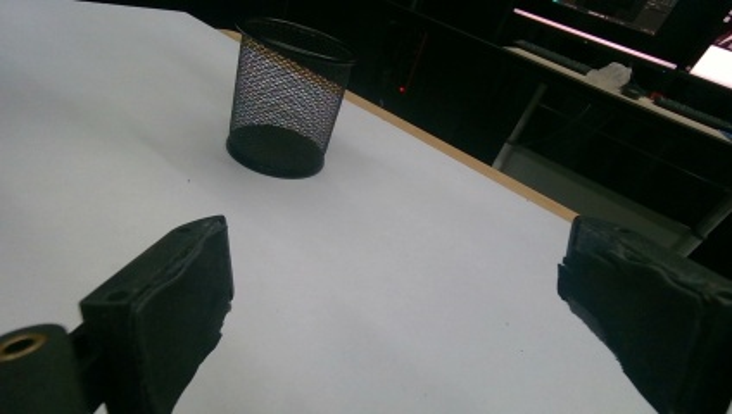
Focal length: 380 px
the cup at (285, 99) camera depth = 26.0 centimeters
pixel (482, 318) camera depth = 23.2 centimeters
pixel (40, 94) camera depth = 28.6 centimeters
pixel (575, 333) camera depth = 24.7 centimeters
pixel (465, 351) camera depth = 20.6 centimeters
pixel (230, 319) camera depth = 17.7 centimeters
